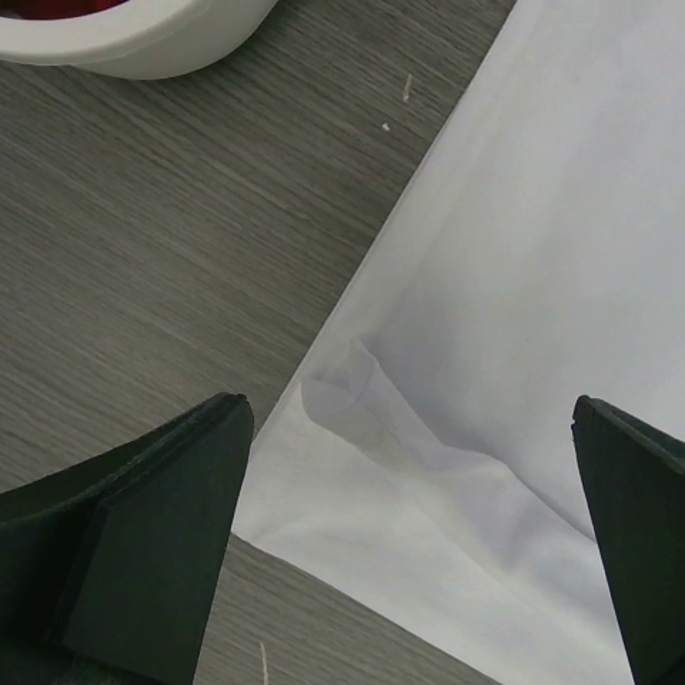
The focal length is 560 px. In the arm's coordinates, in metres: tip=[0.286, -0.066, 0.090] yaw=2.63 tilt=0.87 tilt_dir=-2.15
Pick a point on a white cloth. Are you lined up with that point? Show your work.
White cloth: at (637, 221)
Where the gripper would land, going straight down: (399, 389)
Gap right in the picture ~ 0.097 m
Gap up in the picture ~ 0.068 m
Picture right, in the arm's axes = (cos(yaw), sin(yaw)) = (cos(2.63), sin(2.63)) = (-0.872, 0.490)
Picture up, in the arm's axes = (-sin(yaw), cos(yaw)) = (-0.490, -0.872)
Move = gap right * picture right + gap up * picture up = 0.097 * (-0.872, 0.490) + 0.068 * (-0.490, -0.872) = (-0.118, -0.012) m
Target = tip + move = (0.286, -0.066) + (-0.118, -0.012) = (0.168, -0.078) m
Distance to move = sqrt((-0.118)**2 + (-0.012)**2) = 0.119 m
Lined up (within 0.02 m)? 0.119 >= 0.02, so no
